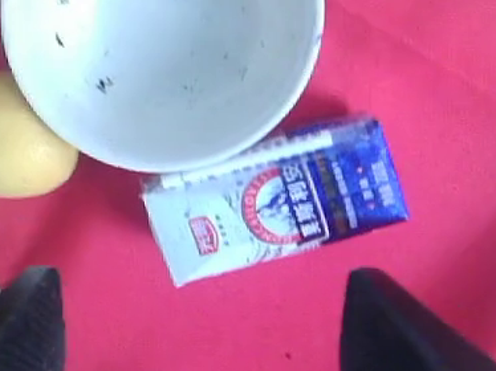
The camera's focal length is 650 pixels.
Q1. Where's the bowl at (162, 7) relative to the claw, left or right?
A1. Left

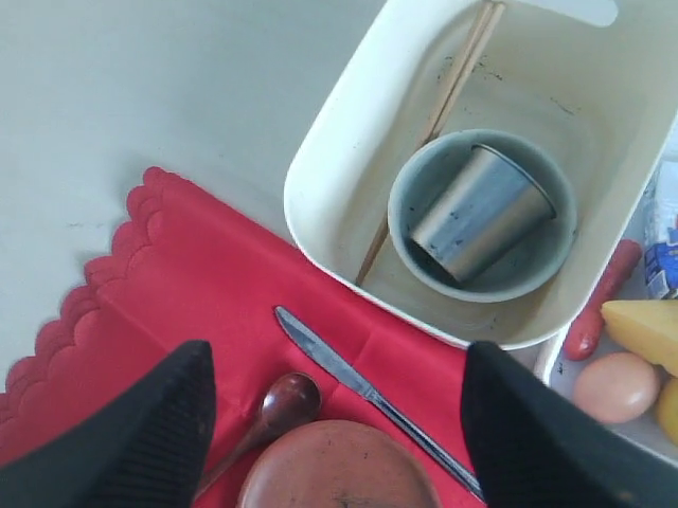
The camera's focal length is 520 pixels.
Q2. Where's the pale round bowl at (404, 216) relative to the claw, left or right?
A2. Right

